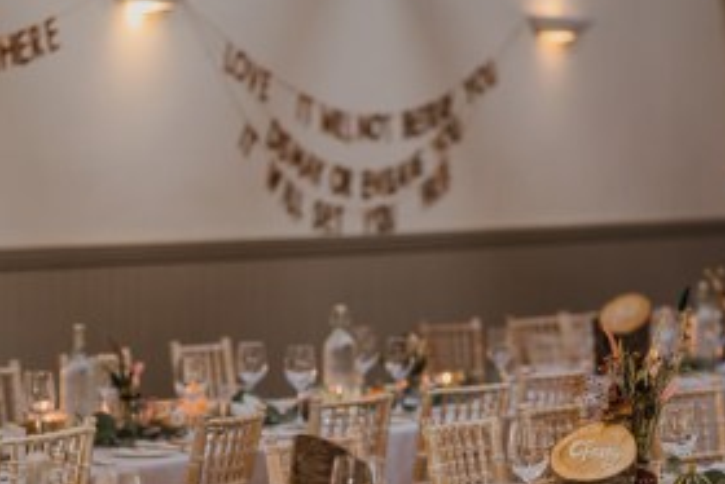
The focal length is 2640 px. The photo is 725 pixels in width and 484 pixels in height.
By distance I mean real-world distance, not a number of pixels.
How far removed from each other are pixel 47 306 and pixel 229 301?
136cm

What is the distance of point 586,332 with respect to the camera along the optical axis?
40.7 feet

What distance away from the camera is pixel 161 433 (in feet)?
26.3

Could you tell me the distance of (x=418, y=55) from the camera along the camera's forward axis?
13.5 metres

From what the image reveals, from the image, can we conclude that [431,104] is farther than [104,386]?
Yes

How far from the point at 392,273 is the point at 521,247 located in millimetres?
1373

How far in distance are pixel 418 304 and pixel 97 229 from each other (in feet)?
8.79

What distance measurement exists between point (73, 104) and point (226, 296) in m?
1.38

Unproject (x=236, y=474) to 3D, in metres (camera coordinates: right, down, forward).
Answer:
(-0.36, 0.67, 7.51)

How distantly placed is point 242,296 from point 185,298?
456 millimetres

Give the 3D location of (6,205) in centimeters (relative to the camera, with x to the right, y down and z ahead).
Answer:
(-144, -15, 1066)

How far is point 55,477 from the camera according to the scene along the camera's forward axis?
648cm

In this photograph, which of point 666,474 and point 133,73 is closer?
point 666,474

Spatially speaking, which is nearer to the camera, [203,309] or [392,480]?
[392,480]

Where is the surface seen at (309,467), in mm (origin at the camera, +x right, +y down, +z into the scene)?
(-103, 437, 5107)

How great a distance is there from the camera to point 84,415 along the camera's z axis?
318 inches

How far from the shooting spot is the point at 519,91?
568 inches

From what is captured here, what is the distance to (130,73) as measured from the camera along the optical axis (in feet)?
37.3

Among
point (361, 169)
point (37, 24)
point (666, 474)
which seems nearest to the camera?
point (666, 474)

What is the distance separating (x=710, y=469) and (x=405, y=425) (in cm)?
231

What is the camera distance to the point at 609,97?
1532 centimetres

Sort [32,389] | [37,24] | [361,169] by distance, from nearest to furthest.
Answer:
1. [32,389]
2. [37,24]
3. [361,169]

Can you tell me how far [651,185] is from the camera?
15.8 metres
